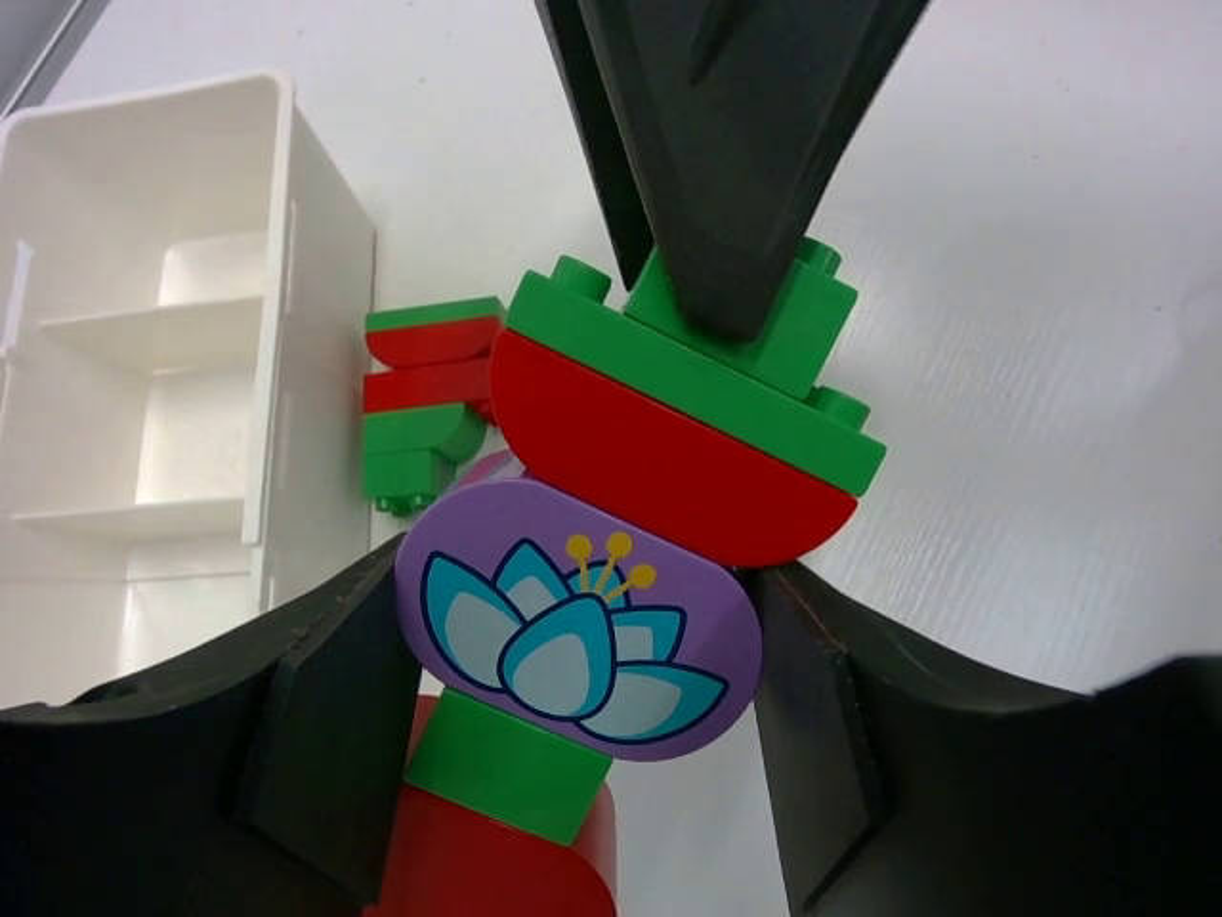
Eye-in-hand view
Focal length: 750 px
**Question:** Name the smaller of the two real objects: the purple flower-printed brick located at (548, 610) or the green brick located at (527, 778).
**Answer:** the green brick

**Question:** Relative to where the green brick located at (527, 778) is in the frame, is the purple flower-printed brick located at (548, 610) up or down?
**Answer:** up

